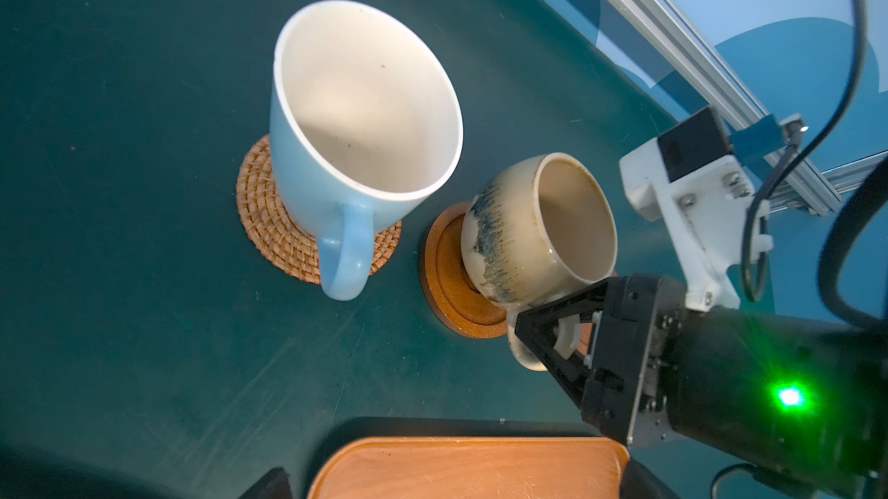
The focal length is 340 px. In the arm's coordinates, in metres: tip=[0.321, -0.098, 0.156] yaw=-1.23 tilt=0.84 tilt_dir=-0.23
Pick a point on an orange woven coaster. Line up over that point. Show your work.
Orange woven coaster: pixel (282, 242)
Where the gripper would land: (331, 414)
Error right in the image ≈ -0.038 m
Error up in the image ≈ 0.098 m
Image right, in the arm's axes = (cos(yaw), sin(yaw)) = (cos(-1.23), sin(-1.23)) = (0.334, -0.942)
Image up, in the arm's axes = (-sin(yaw), cos(yaw)) = (0.942, 0.334)
Move = error right * image right + error up * image up = -0.038 * (0.334, -0.942) + 0.098 * (0.942, 0.334) = (0.080, 0.069) m
Goal = tip + move = (0.321, -0.098) + (0.080, 0.069) = (0.401, -0.029) m
Length of the move = sqrt(0.080^2 + 0.069^2) = 0.106 m
Lined up to begin with (within 0.02 m)? 0.106 >= 0.02, so no
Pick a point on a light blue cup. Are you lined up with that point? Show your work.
Light blue cup: pixel (366, 121)
Where the gripper would land: (331, 414)
Error right in the image ≈ -0.005 m (measured in the arm's xy plane; from this camera angle, the point appears right of the landing spot)
Error up in the image ≈ 0.156 m
Image right, in the arm's axes = (cos(yaw), sin(yaw)) = (cos(-1.23), sin(-1.23)) = (0.334, -0.942)
Image up, in the arm's axes = (-sin(yaw), cos(yaw)) = (0.942, 0.334)
Move = error right * image right + error up * image up = -0.005 * (0.334, -0.942) + 0.156 * (0.942, 0.334) = (0.145, 0.057) m
Goal = tip + move = (0.321, -0.098) + (0.145, 0.057) = (0.466, -0.041) m
Length of the move = sqrt(0.145^2 + 0.057^2) = 0.156 m
Lined up (within 0.02 m)? 0.156 >= 0.02, so no
